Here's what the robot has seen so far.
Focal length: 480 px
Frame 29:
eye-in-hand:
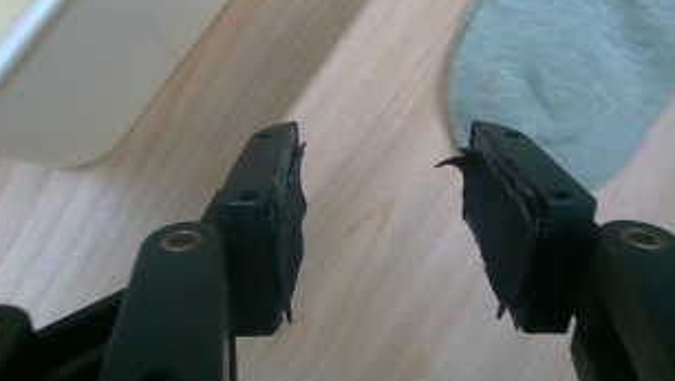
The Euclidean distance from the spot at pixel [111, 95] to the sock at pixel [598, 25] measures 18 cm.
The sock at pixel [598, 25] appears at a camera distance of 18 cm.
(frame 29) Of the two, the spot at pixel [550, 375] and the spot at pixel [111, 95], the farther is the spot at pixel [550, 375].
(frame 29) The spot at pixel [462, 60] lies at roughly 18 cm from the camera.
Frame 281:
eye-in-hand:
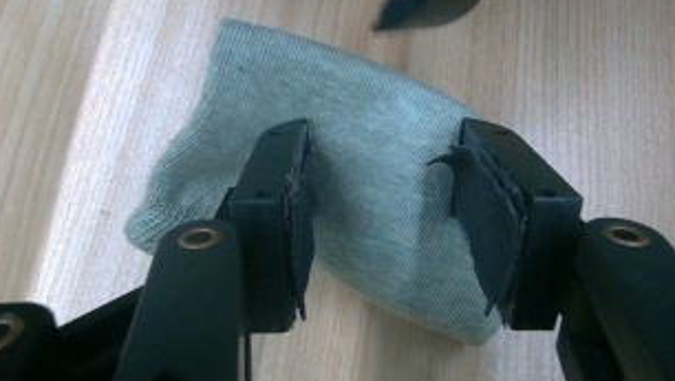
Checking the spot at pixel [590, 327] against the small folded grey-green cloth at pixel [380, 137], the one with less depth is the spot at pixel [590, 327].
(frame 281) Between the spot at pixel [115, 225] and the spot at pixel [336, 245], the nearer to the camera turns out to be the spot at pixel [336, 245].
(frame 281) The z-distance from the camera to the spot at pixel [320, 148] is 10 cm.
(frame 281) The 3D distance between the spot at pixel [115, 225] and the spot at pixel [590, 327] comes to 12 cm.
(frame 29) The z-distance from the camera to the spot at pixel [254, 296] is 8 cm.
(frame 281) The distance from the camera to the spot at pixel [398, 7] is 9 cm.
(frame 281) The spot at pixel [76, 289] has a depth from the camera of 13 cm.
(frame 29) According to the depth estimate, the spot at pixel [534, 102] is 18 cm from the camera.
